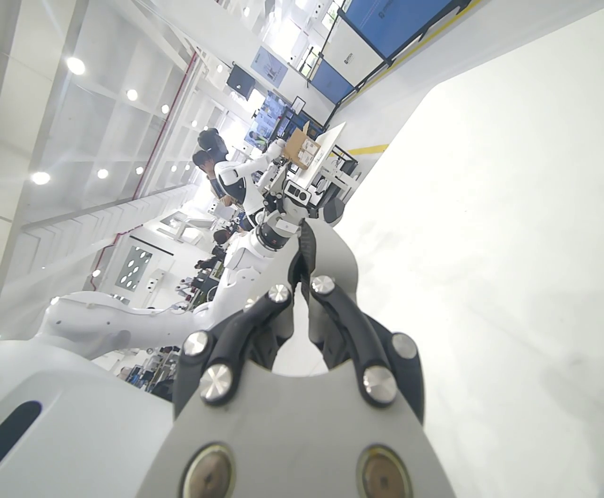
Measure how much further back the surface at column 201, row 66 is relative to the surface at column 418, row 275. Measure in centimetres. Roughly is fine. Digits only. 382
Checking: how far is the surface at column 101, row 127 from my camera right now, in centimetres? Roughly is fine. Digits only. 339
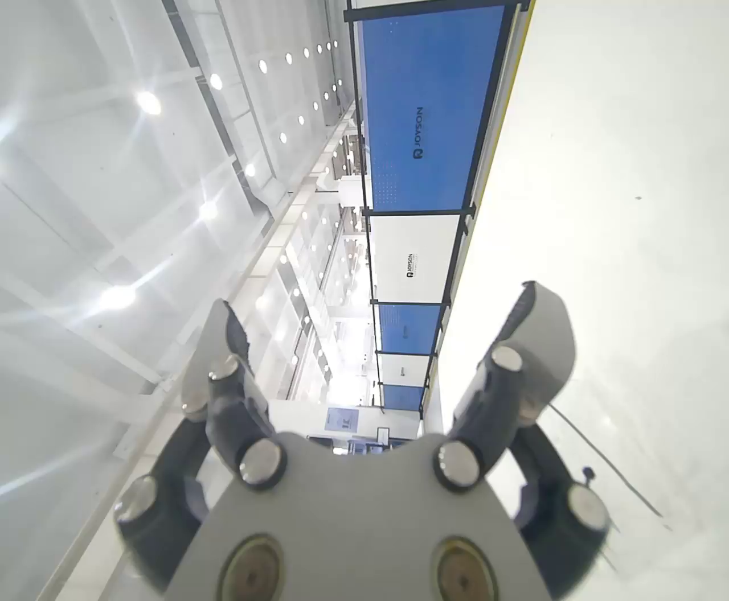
Measure how much further back the surface at column 274, row 147 is relative to the surface at column 587, row 413. Measure in centimetres. Roughly is fine. Digits only. 433
Checking: how far is the surface at column 321, row 427 from my camera right now, in centimetres? Roughly is fine. Digits only. 434
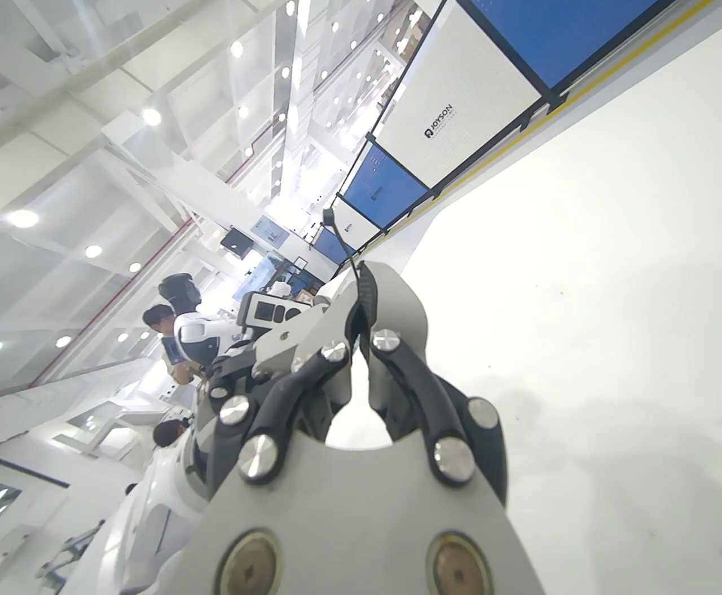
Measure how much further back the surface at column 410, row 424 is relative to the surface at column 229, row 569. Measure in centimetres. Roughly is fine. Digits only. 3
Checking: how far is the surface at column 417, row 72 from my camera right now, in centimetres? Roughly is fine. Digits only. 204
